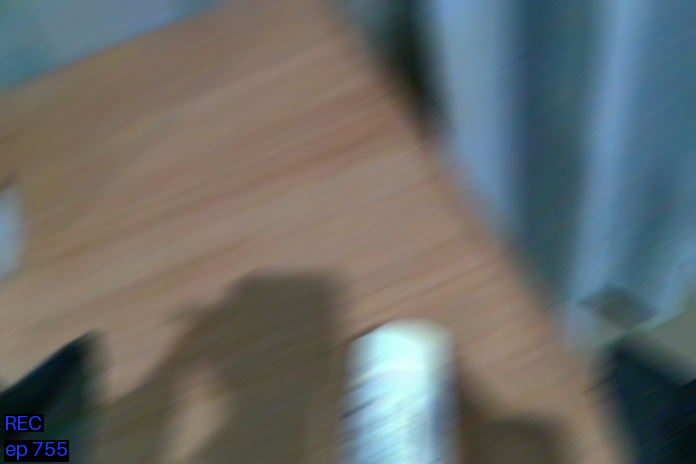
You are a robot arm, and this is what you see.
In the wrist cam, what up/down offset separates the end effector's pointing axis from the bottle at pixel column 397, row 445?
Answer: Down by 2.9 in.
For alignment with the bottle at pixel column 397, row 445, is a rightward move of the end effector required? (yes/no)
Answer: Yes.
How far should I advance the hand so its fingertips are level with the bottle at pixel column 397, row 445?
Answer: 1.8 in.
